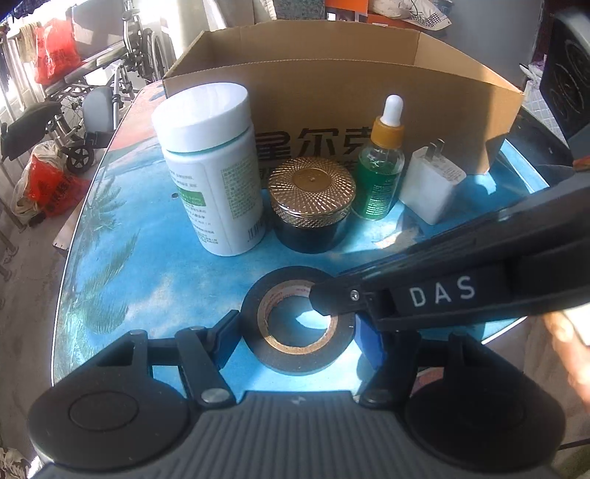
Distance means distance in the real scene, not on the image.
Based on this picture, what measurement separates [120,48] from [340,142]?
126.7cm

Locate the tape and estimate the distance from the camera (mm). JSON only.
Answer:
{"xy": [298, 328], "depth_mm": 159}

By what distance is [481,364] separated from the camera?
6.7 cm

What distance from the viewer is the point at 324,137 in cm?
19.8

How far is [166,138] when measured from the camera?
0.378ft

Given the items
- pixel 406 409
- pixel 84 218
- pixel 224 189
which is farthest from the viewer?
pixel 84 218

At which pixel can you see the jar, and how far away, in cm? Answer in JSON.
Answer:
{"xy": [311, 206], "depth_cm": 16.4}

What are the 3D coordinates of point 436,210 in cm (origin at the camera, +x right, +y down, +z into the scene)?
(11.2, -3.1, 19.9)

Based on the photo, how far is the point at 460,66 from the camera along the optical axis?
0.781 feet

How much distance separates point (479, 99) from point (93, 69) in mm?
1368

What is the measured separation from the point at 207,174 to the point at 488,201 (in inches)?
10.43

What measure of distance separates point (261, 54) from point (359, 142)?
0.750ft

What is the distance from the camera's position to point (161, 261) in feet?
0.64

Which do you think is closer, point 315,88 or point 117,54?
point 315,88

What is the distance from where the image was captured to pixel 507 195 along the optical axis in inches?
9.51

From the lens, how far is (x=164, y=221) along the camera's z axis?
21.6 cm

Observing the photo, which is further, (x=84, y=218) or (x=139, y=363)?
(x=84, y=218)

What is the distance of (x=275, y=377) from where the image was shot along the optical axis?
0.15m

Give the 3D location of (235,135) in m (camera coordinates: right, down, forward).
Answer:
(-0.030, -0.056, 0.124)

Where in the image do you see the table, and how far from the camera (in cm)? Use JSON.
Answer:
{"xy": [147, 258], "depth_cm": 19.5}

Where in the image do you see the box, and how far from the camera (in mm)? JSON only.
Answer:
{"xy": [331, 96], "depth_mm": 168}
